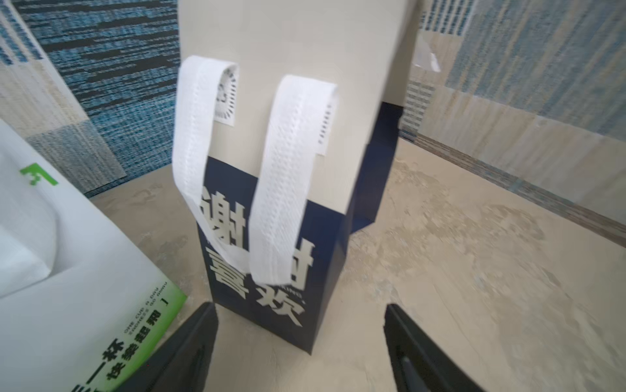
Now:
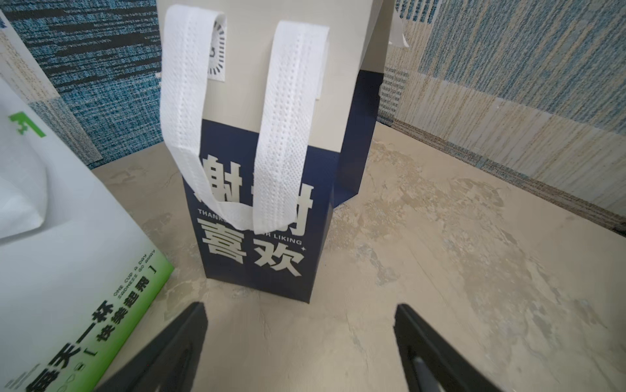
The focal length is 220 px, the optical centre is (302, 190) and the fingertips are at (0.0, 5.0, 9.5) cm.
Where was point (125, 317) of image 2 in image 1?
[136, 352]
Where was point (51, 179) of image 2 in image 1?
[61, 225]
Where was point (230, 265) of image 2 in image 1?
[235, 298]
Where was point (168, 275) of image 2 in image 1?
[180, 305]
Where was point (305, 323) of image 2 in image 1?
[318, 368]
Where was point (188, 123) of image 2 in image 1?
[193, 174]
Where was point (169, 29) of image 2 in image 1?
[182, 83]
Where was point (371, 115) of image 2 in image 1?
[390, 145]
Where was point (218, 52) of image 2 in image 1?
[229, 98]
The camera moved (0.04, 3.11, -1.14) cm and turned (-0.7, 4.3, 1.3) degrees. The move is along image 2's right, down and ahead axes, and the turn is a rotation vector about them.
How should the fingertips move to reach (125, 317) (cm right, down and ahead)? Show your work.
In image 1: (136, 352)
Lens distortion: small
Corrected for the turn = (136, 352) rotated by (0.7, -4.3, -1.3) degrees = (114, 362)
Disparity in y = 362 - 317 = 45 px
Pixels from centre = 362 - 190 = 172 px
Depth = (focal length * move down - pixels from centre * move ahead) / disparity = (220 * 3.11 - 172 * (-1.14)) / 45 = (684.2 - (-196.08)) / 45 = 880.28 / 45 = 19.6 cm
Right of the camera ≈ -15.9 cm
Down from the camera ≈ 10.6 cm
From the fingertips = (right, down, depth) - fingertips = (-15.9, 10.6, 19.6) - (0.0, 5.0, 9.5) = (-15.9, 5.6, 10.1) cm
Between the fingers? no
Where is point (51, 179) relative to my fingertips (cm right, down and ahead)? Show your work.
In image 1: (61, 225)
Lens distortion: small
Corrected for the turn = (61, 225) rotated by (0.7, -4.3, -1.3) degrees = (23, 231)
Disparity in y = 231 - 179 = 52 px
Pixels from centre = 231 - 190 = 41 px
Depth = (focal length * move down - pixels from centre * move ahead) / disparity = (220 * 3.11 - 41 * (-1.14)) / 52 = (684.2 - (-46.74)) / 52 = 730.94 / 52 = 14.1 cm
Right of the camera = (x - centre x) * depth / focal length = (51 - 302) * 14.1 / 220 = -16.1 cm
Down from the camera = (y - centre y) * depth / focal length = (179 - 190) * 14.1 / 220 = -0.7 cm
From the fingertips = (right, down, depth) - fingertips = (-16.1, -0.7, 14.1) - (0.0, 5.0, 9.5) = (-16.1, -5.7, 4.6) cm
Between the fingers? no
